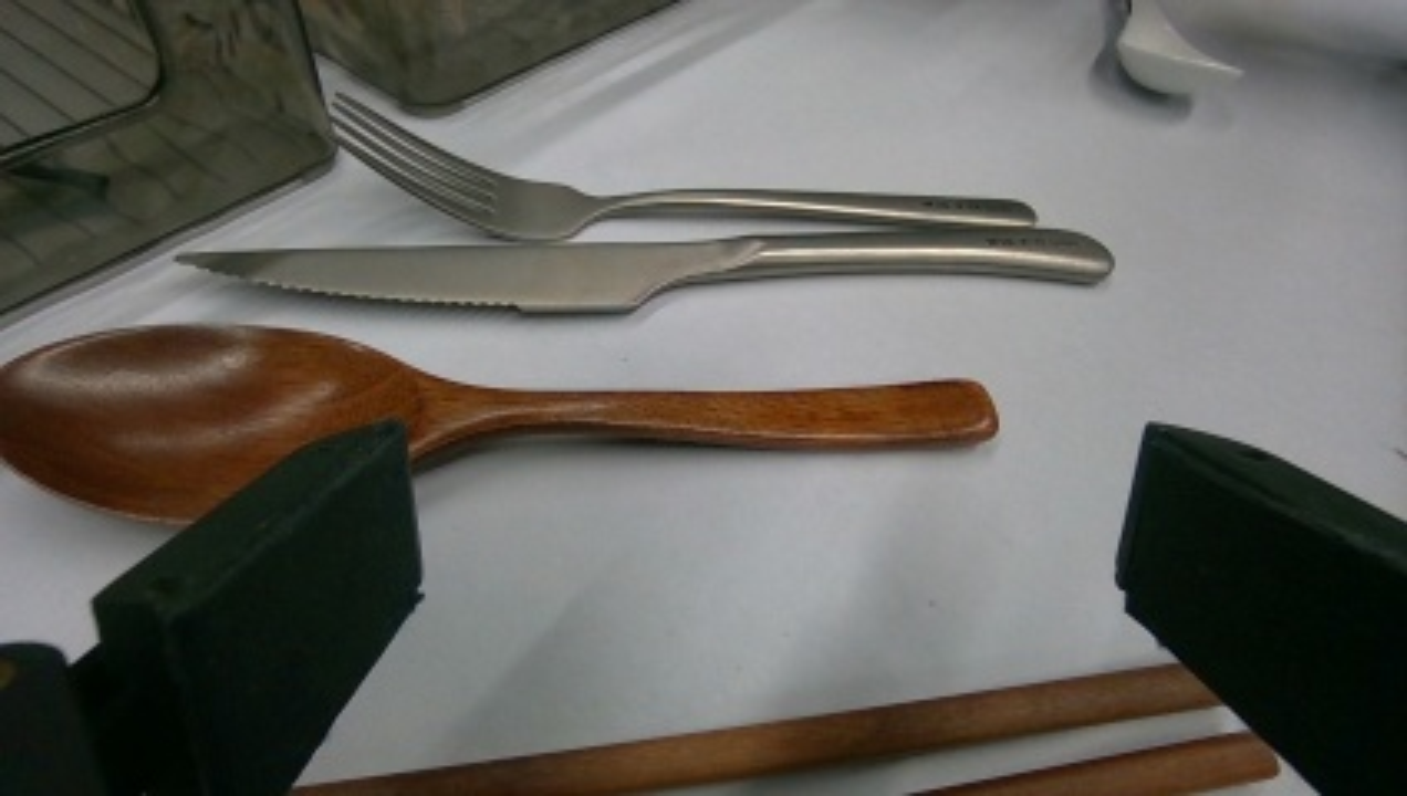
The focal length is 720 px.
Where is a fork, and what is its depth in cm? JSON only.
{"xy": [519, 207], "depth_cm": 18.2}
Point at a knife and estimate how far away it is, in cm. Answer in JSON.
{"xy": [539, 276], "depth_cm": 16.6}
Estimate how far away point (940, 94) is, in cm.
25.9
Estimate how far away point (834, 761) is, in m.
0.111
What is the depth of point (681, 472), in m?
0.143
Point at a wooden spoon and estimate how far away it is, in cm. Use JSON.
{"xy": [154, 412], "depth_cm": 11.8}
